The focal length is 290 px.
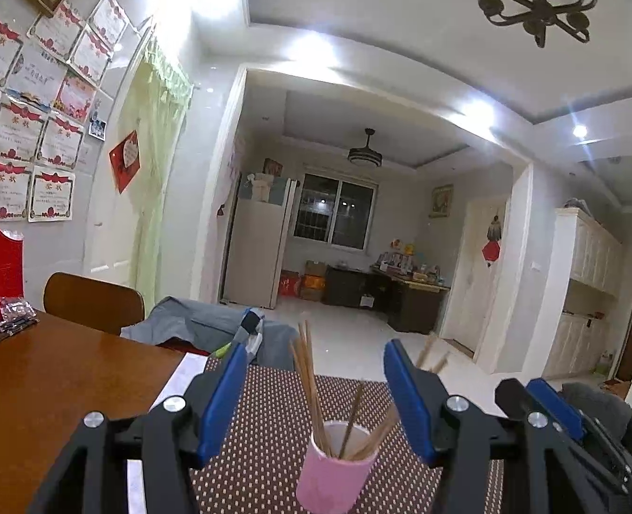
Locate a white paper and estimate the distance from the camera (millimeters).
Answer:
[179, 378], 498 millimeters

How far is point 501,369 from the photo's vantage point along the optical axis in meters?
2.597

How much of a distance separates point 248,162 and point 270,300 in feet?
6.548

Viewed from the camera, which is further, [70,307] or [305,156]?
[305,156]

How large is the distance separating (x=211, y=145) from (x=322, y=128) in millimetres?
2214

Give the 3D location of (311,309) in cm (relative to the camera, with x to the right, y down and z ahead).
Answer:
(-7.0, 74.4, 409.6)

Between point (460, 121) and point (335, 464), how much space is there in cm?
291.4

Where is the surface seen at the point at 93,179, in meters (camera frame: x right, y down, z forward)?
(-1.063, -0.388, 1.055)

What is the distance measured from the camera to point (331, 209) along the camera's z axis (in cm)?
489.8

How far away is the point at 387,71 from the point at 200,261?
2.200m

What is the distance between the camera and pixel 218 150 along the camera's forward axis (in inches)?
83.02

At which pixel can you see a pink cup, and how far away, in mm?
[335, 482], 237 mm

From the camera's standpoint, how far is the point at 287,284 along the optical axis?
4.674 m

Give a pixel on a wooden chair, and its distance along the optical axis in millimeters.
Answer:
(92, 302), 723 millimeters

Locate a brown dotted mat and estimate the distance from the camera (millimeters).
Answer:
(255, 477), 300 millimeters

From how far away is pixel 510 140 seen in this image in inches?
94.11

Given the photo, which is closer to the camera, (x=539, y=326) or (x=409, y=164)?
(x=539, y=326)

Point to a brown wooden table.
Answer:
(29, 406)

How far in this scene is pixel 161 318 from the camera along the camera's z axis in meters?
0.697

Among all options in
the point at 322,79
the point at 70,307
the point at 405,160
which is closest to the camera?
the point at 70,307

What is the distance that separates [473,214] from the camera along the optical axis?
352.0 centimetres

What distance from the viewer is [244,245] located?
11.917ft
